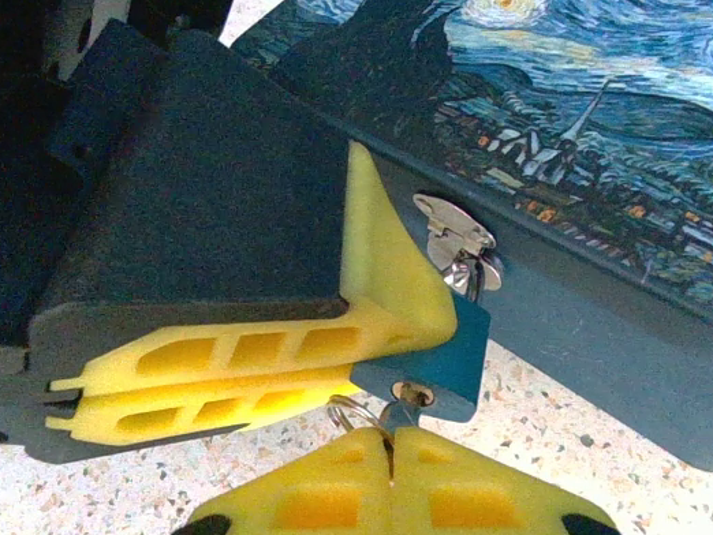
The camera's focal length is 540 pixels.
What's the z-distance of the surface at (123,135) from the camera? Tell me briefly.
Depth: 7.8 cm.

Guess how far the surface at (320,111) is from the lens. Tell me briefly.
That's 13.5 cm.

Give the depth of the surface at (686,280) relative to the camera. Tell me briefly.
It's about 9.3 cm away.

